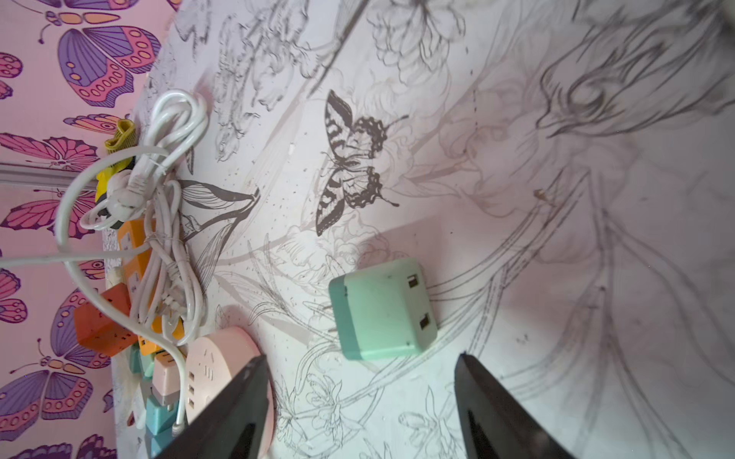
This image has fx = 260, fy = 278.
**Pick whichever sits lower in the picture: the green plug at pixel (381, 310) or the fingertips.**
the fingertips

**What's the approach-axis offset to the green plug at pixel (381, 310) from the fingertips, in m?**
0.027

